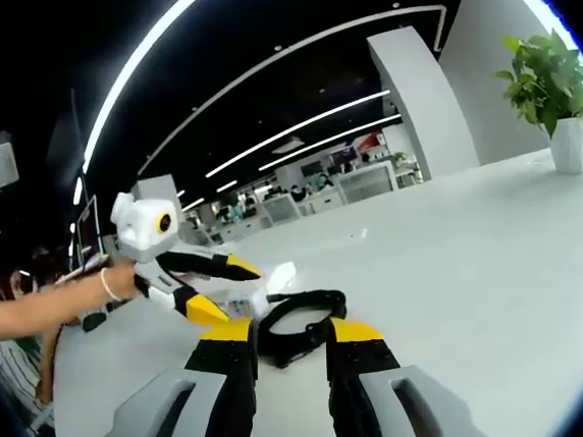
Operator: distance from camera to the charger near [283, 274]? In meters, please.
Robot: 0.328 m
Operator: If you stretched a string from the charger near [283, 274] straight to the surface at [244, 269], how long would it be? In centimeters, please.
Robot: 7.9 cm
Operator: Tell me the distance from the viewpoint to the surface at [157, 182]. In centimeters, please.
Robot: 450.5 cm
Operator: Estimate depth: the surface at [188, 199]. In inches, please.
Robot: 207.8 in
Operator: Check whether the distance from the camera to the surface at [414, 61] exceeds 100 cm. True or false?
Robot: true
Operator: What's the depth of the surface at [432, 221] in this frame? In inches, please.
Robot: 13.5 in
